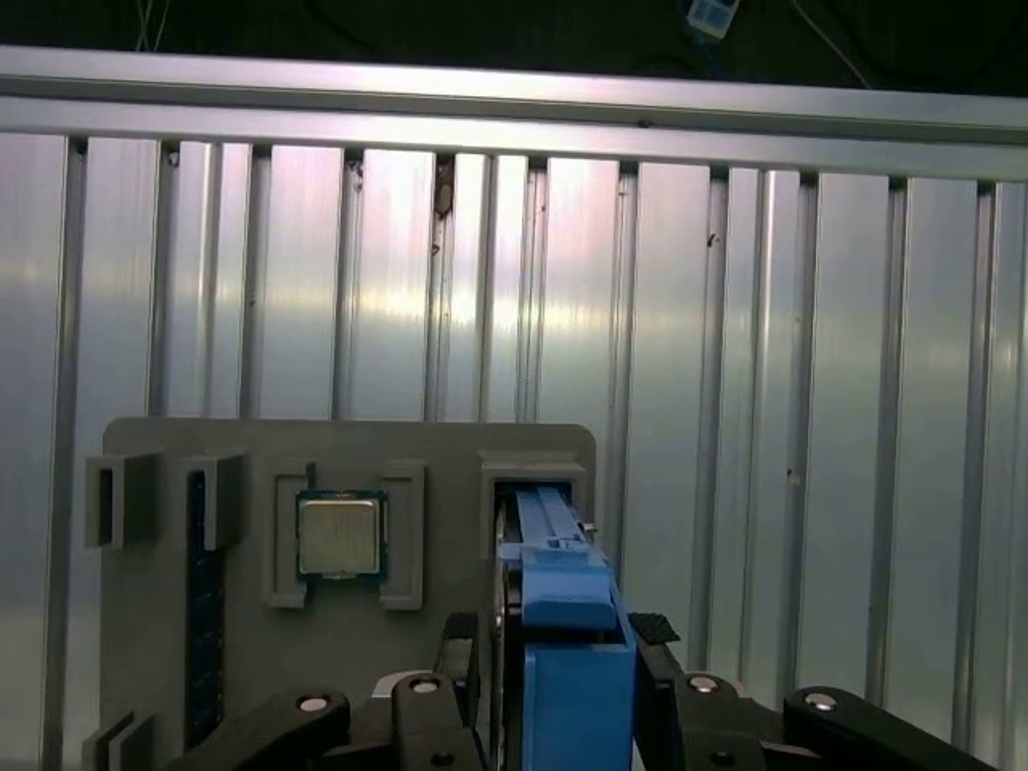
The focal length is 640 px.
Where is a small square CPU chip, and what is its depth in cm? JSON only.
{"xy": [341, 529], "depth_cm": 25.4}
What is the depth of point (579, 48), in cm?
109.7
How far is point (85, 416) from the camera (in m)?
0.27
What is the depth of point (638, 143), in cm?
27.7
